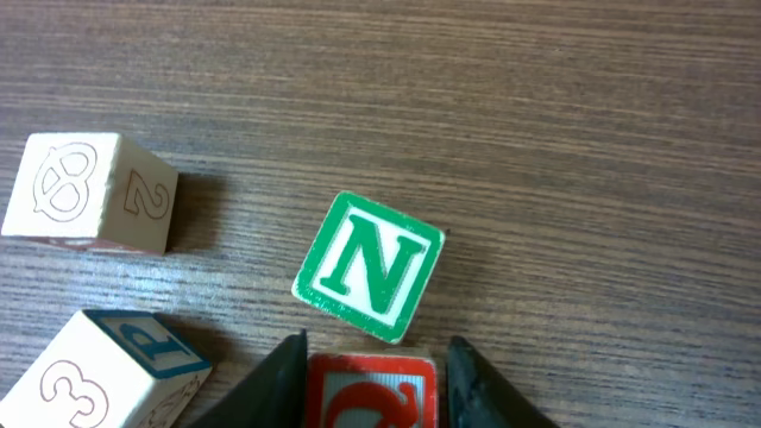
The green-lettered block at (365, 271) has a width of 30 millimeters.
The segment joining the green-lettered block at (365, 271) and the red-lettered block at (371, 391) has a length of 27 millimeters.
